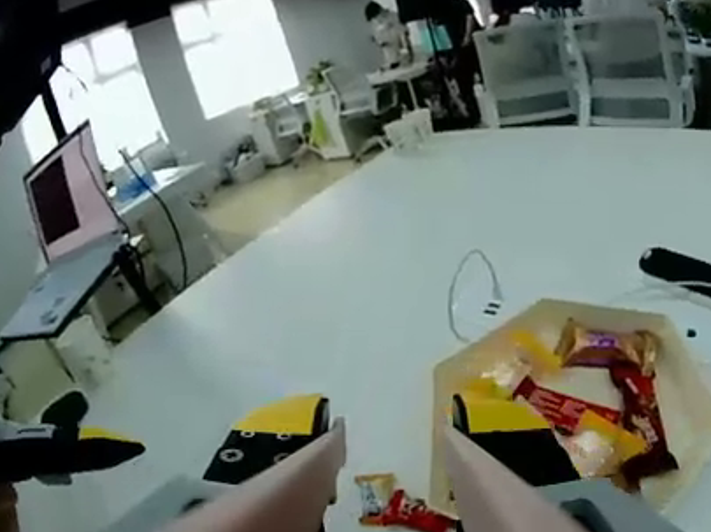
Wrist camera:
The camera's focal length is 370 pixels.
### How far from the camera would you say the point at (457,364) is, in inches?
10.8in

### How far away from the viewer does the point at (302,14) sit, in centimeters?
487.4cm

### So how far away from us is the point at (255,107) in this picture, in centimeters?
441.0cm

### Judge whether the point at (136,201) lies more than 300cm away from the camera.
no

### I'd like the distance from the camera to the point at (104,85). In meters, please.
3.339m

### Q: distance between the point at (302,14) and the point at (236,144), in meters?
2.423m

